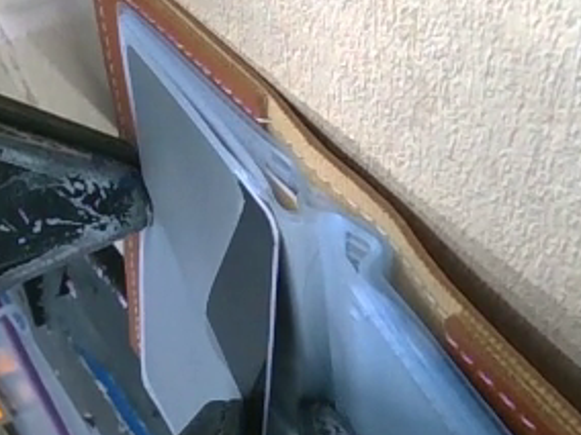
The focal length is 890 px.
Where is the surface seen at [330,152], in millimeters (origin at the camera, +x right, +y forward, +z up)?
(5, 112, 8)

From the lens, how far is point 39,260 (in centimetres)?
16.4

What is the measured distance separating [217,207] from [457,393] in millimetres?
55

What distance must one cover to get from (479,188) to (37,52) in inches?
6.43

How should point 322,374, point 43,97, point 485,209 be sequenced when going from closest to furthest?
point 485,209 < point 322,374 < point 43,97

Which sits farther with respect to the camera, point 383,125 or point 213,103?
point 213,103

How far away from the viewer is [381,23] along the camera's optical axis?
95 millimetres

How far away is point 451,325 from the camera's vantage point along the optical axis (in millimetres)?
97

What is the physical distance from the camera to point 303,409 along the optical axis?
13.2 cm

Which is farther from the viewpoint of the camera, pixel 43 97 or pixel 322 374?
pixel 43 97

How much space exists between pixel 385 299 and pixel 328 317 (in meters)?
0.02

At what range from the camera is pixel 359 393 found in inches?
4.68

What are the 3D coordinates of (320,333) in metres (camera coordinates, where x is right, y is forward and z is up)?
(0.004, 0.123, -0.016)

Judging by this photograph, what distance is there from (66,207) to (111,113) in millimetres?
36

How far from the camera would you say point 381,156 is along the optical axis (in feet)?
0.34

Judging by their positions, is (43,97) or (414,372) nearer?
(414,372)

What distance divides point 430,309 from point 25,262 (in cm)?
9.1

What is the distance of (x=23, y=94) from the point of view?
0.858ft

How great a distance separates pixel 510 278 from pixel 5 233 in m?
0.10

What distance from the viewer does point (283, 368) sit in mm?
135

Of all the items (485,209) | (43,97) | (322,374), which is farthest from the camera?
(43,97)

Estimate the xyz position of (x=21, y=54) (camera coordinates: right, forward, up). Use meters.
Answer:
(-0.074, 0.246, 0.045)

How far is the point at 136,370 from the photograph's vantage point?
10.16 inches
